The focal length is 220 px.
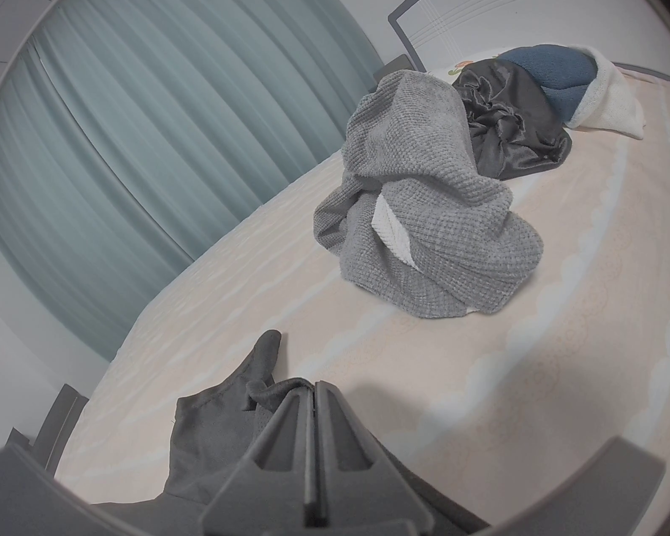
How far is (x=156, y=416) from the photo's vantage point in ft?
0.601

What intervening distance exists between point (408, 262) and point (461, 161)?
0.230 feet

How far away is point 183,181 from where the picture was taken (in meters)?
1.025

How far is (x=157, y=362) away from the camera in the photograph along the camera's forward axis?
0.983ft

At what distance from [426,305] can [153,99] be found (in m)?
1.537

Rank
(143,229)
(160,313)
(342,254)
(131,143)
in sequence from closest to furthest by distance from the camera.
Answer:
(342,254)
(160,313)
(131,143)
(143,229)

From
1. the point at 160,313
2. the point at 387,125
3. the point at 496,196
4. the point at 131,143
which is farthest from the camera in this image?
the point at 131,143

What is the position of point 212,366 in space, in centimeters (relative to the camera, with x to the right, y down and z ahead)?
(-13.5, 11.1, 20.7)

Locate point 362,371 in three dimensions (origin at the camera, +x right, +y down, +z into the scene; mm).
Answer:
(18, 63, 126)

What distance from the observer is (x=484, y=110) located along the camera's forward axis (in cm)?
17.4

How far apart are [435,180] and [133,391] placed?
53.5 centimetres

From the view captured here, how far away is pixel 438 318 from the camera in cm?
12.7

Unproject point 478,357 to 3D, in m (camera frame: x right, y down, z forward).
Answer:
(0.075, 0.045, 0.098)

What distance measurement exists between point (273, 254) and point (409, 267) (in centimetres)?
26.3

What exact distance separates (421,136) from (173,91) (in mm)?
1426

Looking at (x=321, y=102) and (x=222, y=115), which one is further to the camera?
(x=321, y=102)

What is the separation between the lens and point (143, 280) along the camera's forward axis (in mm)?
1199

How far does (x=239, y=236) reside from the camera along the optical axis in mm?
679

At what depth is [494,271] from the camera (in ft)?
0.294

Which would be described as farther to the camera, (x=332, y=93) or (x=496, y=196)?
(x=332, y=93)

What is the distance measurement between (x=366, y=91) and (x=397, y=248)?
1.488 meters

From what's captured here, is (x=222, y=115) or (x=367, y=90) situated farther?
(x=367, y=90)

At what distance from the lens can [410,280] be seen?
0.143 meters
